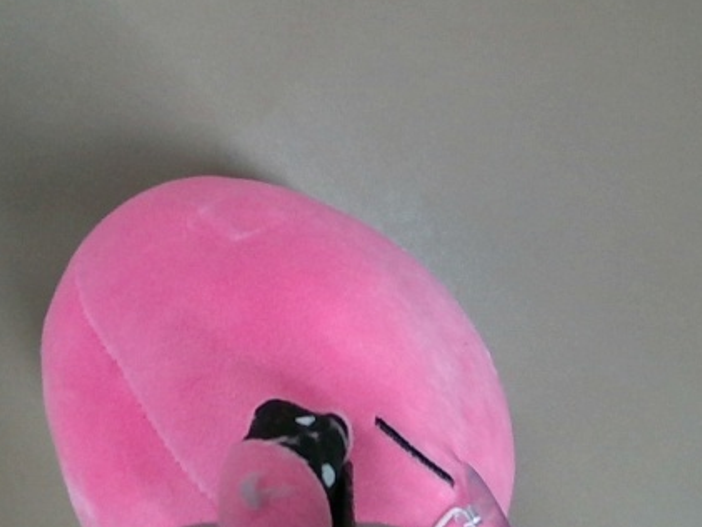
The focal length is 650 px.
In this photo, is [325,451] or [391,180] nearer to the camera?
[325,451]

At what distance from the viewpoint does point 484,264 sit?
1.152ft

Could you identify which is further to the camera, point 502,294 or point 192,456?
point 502,294

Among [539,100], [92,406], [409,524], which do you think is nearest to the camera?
[409,524]

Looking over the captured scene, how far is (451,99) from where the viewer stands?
33.7 centimetres

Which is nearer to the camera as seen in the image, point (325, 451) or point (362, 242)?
point (325, 451)

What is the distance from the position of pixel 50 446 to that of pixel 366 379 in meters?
0.184

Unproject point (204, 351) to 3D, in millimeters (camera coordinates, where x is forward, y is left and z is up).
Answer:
(247, 56, -34)

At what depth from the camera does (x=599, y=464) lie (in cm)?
37.9

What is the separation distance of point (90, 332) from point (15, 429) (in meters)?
0.088

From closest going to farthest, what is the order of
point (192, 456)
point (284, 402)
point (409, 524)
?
point (284, 402) < point (409, 524) < point (192, 456)

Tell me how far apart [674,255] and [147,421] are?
29.8 centimetres

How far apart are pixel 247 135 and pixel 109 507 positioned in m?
0.180

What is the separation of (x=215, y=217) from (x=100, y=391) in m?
0.095

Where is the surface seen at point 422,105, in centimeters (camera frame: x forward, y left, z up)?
(33.5, -3.7, 8.2)

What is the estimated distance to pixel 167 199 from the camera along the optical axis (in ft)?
1.017

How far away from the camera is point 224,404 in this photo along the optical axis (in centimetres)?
23.3

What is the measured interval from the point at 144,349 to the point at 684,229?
299mm

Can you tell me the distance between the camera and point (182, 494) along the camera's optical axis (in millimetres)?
222

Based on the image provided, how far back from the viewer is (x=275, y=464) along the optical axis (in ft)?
0.414

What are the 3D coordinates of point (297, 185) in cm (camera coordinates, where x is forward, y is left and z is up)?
(32.9, 2.7, 3.9)

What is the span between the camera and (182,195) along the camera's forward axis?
31.2 centimetres

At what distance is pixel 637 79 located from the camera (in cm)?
35.2
